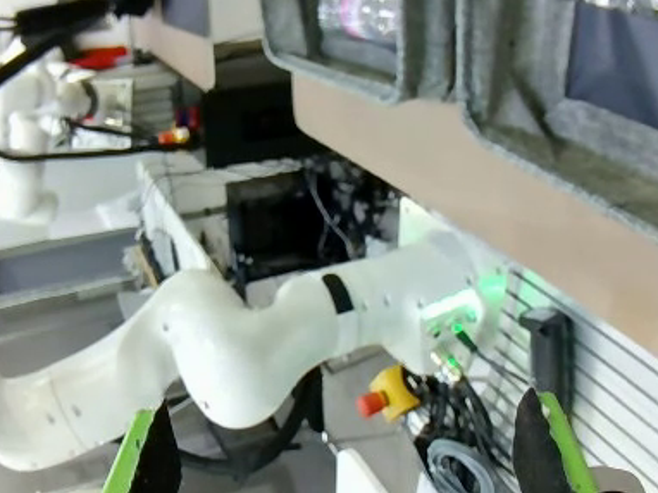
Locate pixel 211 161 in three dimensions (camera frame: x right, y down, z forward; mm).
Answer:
(-343, -250, 1820)

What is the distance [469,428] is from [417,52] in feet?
1.83

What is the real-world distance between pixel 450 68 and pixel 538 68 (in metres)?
0.11

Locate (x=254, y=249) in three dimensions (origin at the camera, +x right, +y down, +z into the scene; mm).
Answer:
(-353, 12, 2981)

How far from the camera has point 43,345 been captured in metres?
4.00

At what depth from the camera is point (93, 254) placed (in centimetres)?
447.1

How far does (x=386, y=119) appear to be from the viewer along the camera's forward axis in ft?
2.21

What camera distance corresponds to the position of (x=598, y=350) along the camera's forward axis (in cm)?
64.7

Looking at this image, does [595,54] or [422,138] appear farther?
[422,138]

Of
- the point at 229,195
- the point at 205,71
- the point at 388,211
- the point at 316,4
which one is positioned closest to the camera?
the point at 316,4

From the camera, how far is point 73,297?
4353 millimetres

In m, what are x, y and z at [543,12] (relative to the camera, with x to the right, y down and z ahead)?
(0.155, -0.166, 0.416)

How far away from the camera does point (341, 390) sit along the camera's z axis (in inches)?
98.77

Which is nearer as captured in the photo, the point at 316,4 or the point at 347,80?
the point at 347,80

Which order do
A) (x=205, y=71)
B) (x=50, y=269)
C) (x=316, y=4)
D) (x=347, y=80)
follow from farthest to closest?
(x=50, y=269)
(x=205, y=71)
(x=316, y=4)
(x=347, y=80)

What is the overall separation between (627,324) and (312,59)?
47.5cm

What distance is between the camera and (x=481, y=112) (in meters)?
0.43

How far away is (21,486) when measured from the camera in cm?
306.0

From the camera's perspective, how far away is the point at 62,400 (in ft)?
2.20

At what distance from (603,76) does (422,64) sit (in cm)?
16.4

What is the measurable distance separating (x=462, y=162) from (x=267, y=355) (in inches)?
11.59

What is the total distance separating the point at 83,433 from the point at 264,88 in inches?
51.75

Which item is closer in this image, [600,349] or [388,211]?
[600,349]
